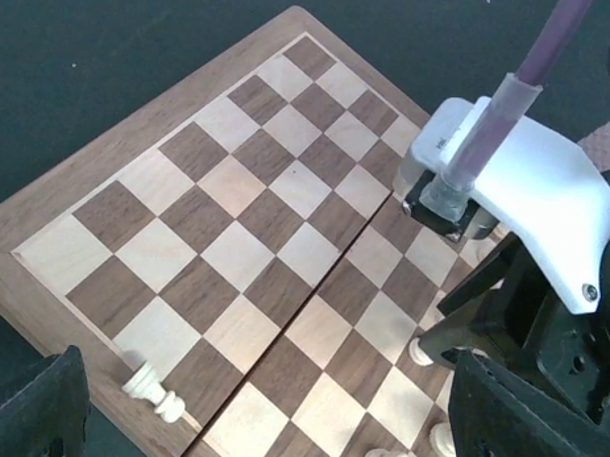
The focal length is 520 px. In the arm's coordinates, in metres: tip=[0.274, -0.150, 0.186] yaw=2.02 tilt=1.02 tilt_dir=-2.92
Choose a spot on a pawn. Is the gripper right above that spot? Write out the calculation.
Pawn: pixel (144, 386)
Where the gripper would land: (148, 451)
Gap right in the picture ≈ -0.005 m
Gap up in the picture ≈ 0.026 m
Picture right, in the arm's axes = (cos(yaw), sin(yaw)) = (cos(2.02), sin(2.02)) = (-0.434, 0.901)
Picture up, in the arm's axes = (-sin(yaw), cos(yaw)) = (-0.901, -0.434)
Move = gap right × picture right + gap up × picture up = -0.005 × (-0.434, 0.901) + 0.026 × (-0.901, -0.434) = (-0.021, -0.016) m
New position = tip + move = (0.274, -0.150) + (-0.021, -0.016) = (0.253, -0.166) m
Distance to move = √((-0.021)² + (-0.016)²) = 0.026 m
Lined up (within 0.02 m)? 0.026 ≥ 0.02, so no
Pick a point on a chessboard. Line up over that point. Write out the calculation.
Chessboard: pixel (174, 245)
Where the gripper would land: (148, 451)
Gap right in the picture ≈ 0.001 m
Gap up in the picture ≈ 0.097 m
Picture right, in the arm's axes = (cos(yaw), sin(yaw)) = (cos(2.02), sin(2.02)) = (-0.434, 0.901)
Picture up, in the arm's axes = (-sin(yaw), cos(yaw)) = (-0.901, -0.434)
Move = gap right × picture right + gap up × picture up = 0.001 × (-0.434, 0.901) + 0.097 × (-0.901, -0.434) = (-0.088, -0.041) m
New position = tip + move = (0.274, -0.150) + (-0.088, -0.041) = (0.186, -0.191) m
Distance to move = √((-0.088)² + (-0.041)²) = 0.097 m
Lined up before moving (within 0.02 m)? 0.097 ≥ 0.02, so no
